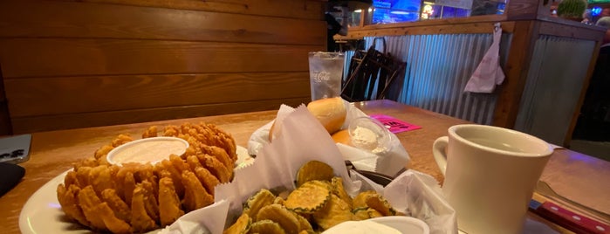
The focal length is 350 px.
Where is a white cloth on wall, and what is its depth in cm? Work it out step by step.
Position in the image: (488, 68)
Opposite edges: (479, 92), (499, 23)
Size in pixels = √((499 − 479)² + (92 − 23)²) = 72 px
True size ≈ 36.0 cm
Distance from the camera = focal length × true size ÷ size in pixels = 350 × 36.0 ÷ 72 = 175.0 cm
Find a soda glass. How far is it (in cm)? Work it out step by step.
Position in the image: (325, 74)
Opposite edges: (324, 98), (326, 52)
Size in pixels = √((326 − 324)² + (98 − 52)²) = 46 px
True size ≈ 10.4 cm
Distance from the camera = focal length × true size ÷ size in pixels = 350 × 10.4 ÷ 46 = 79.1 cm
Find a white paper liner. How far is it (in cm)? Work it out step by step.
Position in the image: (349, 153)
Opposite edges: (258, 128), (408, 158)
Size in pixels = √((408 − 258)² + (158 − 128)²) = 153 px
True size ≈ 24.4 cm
Distance from the camera = focal length × true size ÷ size in pixels = 350 × 24.4 ÷ 153 = 55.8 cm
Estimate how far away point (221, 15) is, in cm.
144.8
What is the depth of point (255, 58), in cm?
157.7
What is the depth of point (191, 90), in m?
1.454
